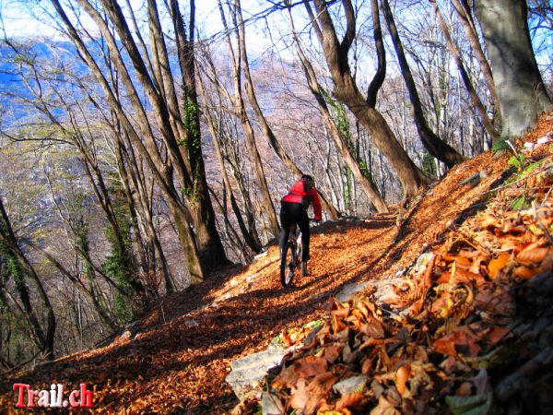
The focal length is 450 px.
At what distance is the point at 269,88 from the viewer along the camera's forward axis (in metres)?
26.5

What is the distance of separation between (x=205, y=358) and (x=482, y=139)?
24412mm

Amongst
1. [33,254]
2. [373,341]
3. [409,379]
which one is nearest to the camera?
[409,379]

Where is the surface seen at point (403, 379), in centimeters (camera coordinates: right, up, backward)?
(52, -71, -184)

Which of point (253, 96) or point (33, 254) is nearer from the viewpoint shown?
point (253, 96)

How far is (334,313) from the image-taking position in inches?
104

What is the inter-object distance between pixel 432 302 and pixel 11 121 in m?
19.4

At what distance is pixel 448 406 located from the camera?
1.60 meters

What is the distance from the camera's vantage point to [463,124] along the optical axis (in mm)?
33219

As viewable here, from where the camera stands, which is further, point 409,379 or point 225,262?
point 225,262

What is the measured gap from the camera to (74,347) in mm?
29922

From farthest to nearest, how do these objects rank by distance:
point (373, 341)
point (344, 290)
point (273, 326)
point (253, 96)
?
point (253, 96) → point (273, 326) → point (344, 290) → point (373, 341)

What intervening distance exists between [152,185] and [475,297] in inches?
614

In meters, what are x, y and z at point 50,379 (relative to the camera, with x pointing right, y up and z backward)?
(-2.03, -1.54, -4.00)

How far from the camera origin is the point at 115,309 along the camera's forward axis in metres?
24.5

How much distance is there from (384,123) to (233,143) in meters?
12.5

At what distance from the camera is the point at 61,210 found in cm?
2442

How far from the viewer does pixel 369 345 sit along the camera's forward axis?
2.21 metres

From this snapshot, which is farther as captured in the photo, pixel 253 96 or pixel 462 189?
pixel 253 96

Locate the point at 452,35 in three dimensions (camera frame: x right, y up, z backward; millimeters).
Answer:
(10462, 10189, -26484)

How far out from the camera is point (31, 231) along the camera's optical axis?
2506 centimetres

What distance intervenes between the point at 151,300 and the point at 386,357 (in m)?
13.6

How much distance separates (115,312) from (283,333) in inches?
826
